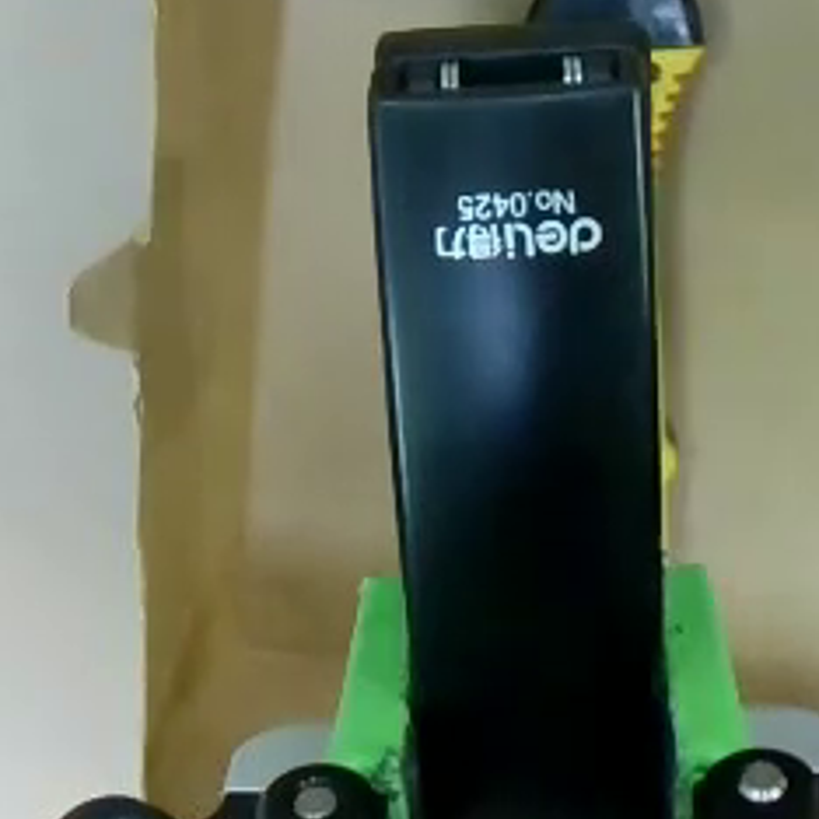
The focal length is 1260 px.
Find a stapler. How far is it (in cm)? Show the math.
Position in the image: (519, 484)
Edge pixels: (397, 520), (659, 511)
Apparent size = √((659 − 397)² + (520 − 511)²) = 262 px
True size ≈ 2.5 cm
Distance = focal length × true size / apparent size = 1260 × 2.5 / 262 = 12.0 cm
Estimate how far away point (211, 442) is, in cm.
26.6
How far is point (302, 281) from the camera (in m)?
0.290
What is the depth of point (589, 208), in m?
0.112
